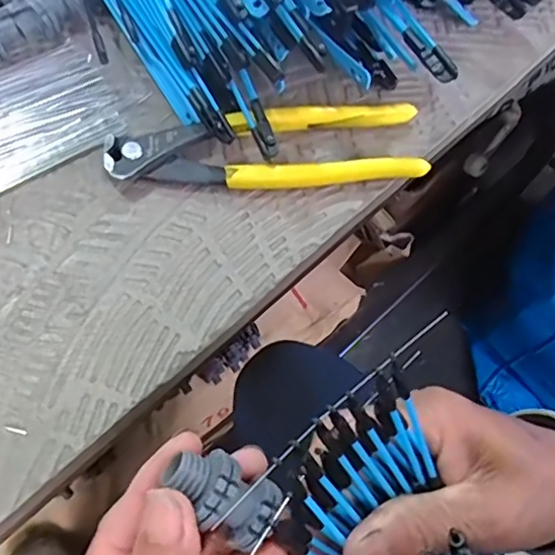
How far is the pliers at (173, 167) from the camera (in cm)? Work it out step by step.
Edge pixels: (111, 177), (417, 159)
Physical size across the line of sight ≈ 16.3 cm
Apparent size = √((417 - 111)² + (177 - 159)²) = 307 px
Focal length ≈ 570 px
Distance = focal length · physical size / apparent size = 570 · 16.3 / 307 = 30.3 cm
